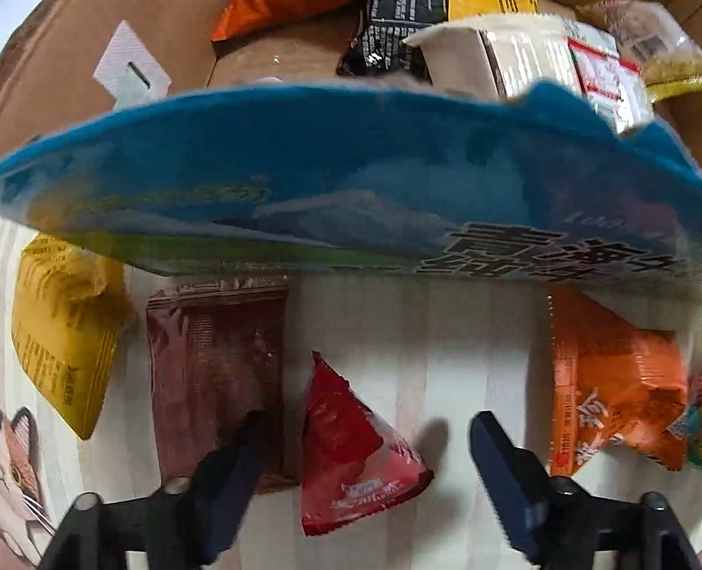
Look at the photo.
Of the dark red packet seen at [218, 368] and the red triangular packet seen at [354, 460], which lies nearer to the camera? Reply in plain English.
Comparing how far the dark red packet seen at [218, 368] and the red triangular packet seen at [354, 460] are from the camera, the nearer is the red triangular packet.
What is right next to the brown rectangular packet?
A red triangular packet is just to its right, and a yellow packet is to its left.
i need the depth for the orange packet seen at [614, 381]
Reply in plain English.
The distance from the camera to the orange packet seen at [614, 381] is 10.4 centimetres.
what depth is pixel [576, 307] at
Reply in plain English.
The depth of pixel [576, 307] is 11.6 centimetres.
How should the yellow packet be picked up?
Grip it gently by its sides so the wrapper isn't torn or the contents crushed.
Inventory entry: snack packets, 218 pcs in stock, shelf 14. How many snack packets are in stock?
218 pcs
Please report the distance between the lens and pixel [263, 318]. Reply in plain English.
Pixel [263, 318] appears at a camera distance of 11.9 centimetres.
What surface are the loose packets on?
They are on a pale striped surface with a cartoon cat on it.
